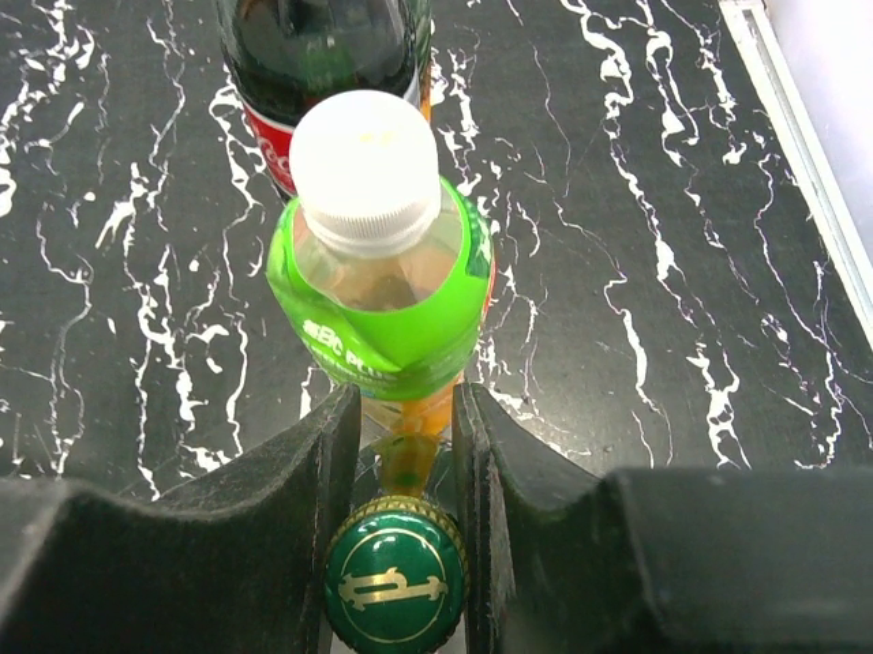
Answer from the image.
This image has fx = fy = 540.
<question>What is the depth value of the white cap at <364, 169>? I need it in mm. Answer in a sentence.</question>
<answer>The z-distance from the camera to the white cap at <364, 169> is 104 millimeters.</answer>
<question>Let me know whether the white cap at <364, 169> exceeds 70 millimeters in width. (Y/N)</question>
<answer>N</answer>
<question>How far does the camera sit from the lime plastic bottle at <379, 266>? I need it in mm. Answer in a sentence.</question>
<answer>The distance from the camera to the lime plastic bottle at <379, 266> is 121 millimeters.</answer>
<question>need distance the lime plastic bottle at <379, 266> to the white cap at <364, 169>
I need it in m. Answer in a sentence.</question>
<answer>A straight line from the lime plastic bottle at <379, 266> to the white cap at <364, 169> would be 0.024 meters long.</answer>
